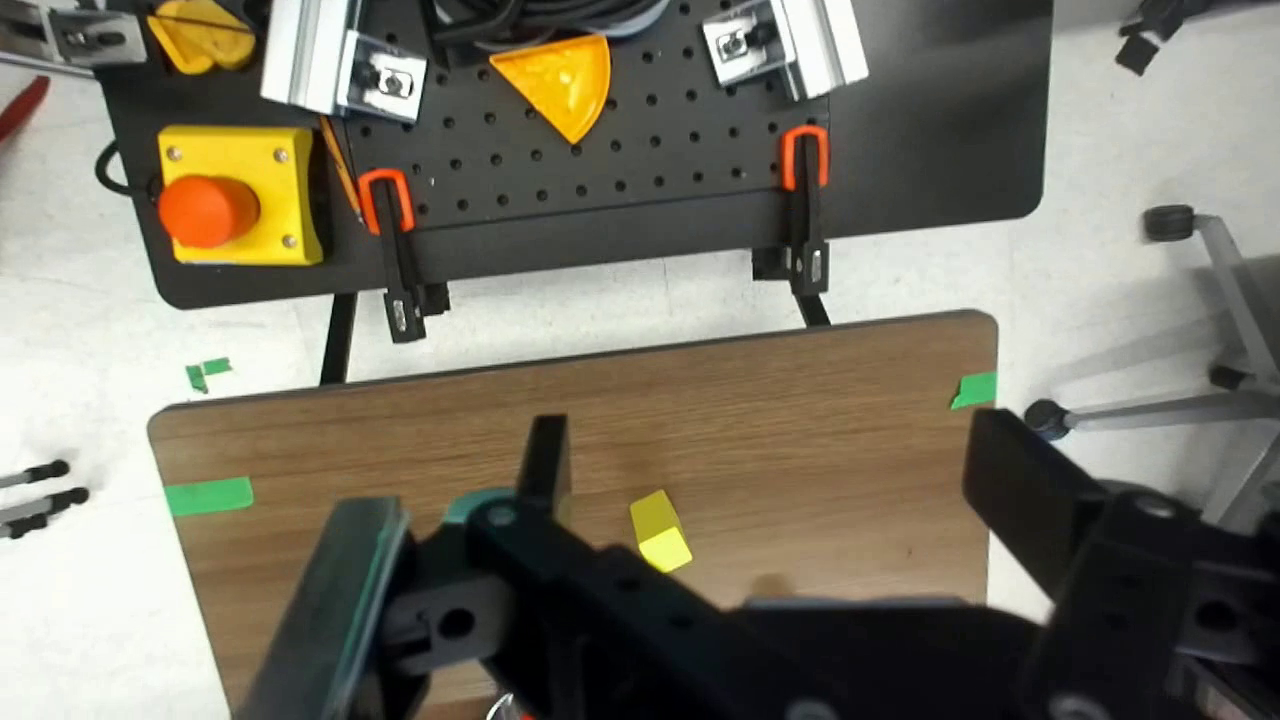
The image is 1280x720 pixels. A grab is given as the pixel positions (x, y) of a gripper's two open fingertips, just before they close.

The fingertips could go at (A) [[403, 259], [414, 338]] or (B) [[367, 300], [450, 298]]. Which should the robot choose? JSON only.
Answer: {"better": "B", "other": "slips"}

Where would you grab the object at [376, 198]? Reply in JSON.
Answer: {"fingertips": [[370, 256], [426, 249]]}

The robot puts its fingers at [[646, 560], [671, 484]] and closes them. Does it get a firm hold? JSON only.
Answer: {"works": true}

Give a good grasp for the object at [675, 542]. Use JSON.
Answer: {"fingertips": [[621, 521], [703, 535]]}

